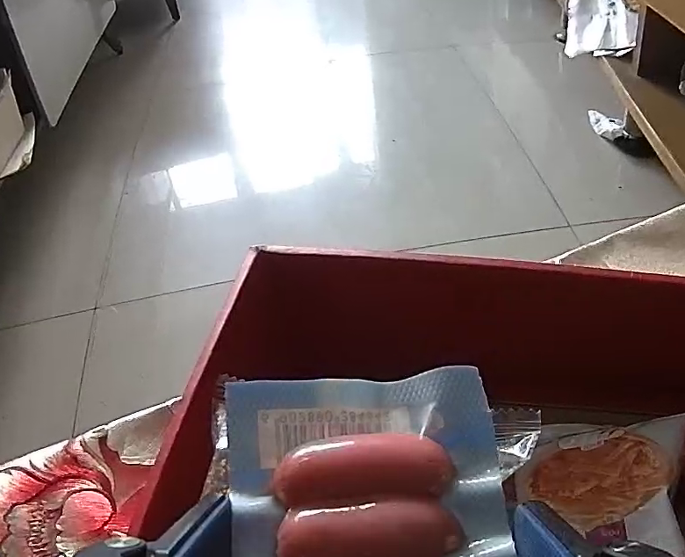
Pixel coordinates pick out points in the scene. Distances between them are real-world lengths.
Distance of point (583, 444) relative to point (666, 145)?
0.563 m.

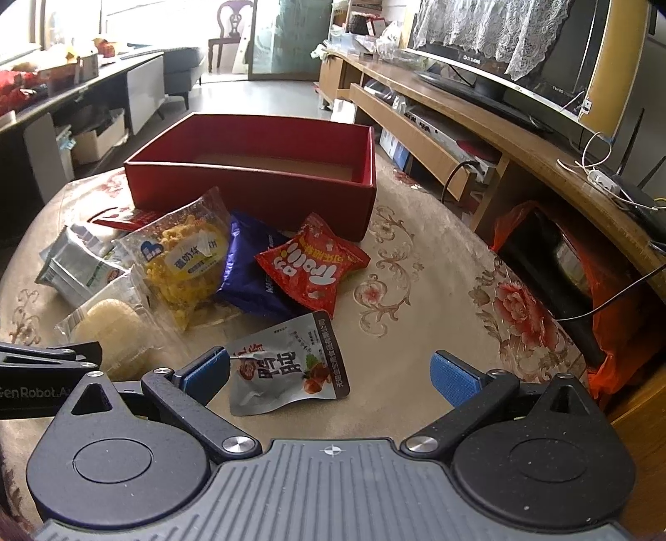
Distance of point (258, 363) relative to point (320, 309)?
0.066 m.

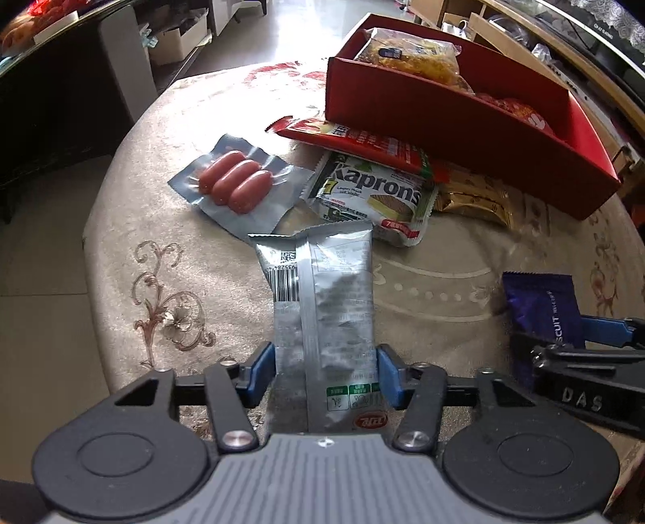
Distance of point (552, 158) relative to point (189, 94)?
0.355 m.

